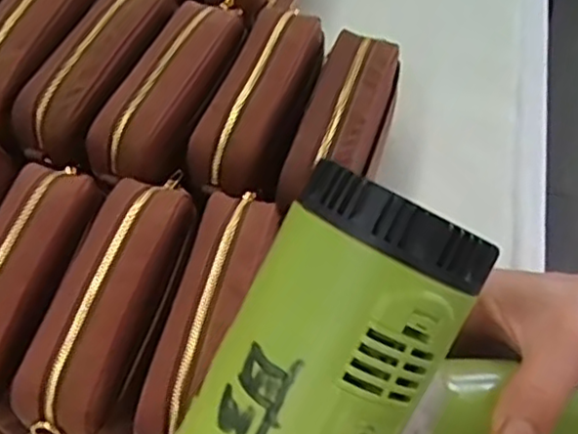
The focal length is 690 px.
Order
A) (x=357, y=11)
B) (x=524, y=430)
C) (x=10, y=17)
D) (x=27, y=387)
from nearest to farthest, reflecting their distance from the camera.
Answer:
(x=524, y=430)
(x=27, y=387)
(x=10, y=17)
(x=357, y=11)

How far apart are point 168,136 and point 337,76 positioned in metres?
0.141

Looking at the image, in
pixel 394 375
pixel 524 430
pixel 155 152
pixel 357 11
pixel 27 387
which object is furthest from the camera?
pixel 357 11

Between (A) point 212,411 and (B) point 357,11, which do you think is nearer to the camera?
(A) point 212,411

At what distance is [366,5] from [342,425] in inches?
29.56

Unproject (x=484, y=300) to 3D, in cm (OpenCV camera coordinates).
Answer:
(8.0, 3.4, 28.0)

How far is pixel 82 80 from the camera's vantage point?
0.539 metres

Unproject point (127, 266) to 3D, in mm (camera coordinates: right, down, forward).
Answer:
(-108, 33, 463)

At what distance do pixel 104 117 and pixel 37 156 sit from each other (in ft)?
0.220

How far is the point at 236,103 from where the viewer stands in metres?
0.538

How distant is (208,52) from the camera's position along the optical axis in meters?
0.558

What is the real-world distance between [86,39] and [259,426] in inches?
17.13

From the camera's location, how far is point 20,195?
19.53 inches

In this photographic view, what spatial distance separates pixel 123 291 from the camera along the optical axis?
455 millimetres

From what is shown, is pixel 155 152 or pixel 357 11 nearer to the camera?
pixel 155 152

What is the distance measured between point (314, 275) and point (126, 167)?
34.0cm

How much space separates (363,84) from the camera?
534mm

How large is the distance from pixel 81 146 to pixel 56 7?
5.26 inches

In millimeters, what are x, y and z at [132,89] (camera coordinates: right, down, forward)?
(-122, -99, 539)

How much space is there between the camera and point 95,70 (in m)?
0.542

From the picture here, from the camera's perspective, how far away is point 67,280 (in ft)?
1.534

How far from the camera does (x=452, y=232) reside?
0.207 m

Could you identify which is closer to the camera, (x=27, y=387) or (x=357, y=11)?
(x=27, y=387)
